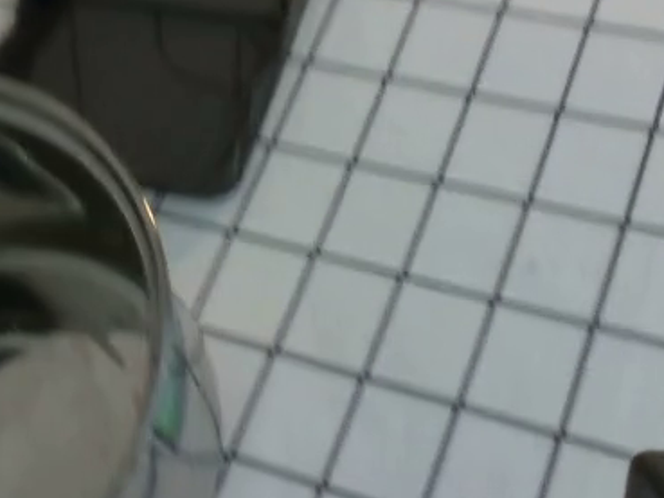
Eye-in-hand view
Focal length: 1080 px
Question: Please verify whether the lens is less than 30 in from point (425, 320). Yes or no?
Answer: yes

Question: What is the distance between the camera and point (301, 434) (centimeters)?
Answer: ~44.7 cm

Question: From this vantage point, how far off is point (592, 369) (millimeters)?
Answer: ~441 mm

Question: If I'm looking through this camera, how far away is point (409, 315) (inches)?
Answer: ~18.2 in

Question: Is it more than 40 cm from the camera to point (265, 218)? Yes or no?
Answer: yes

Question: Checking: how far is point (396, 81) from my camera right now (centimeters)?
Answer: ~51.8 cm

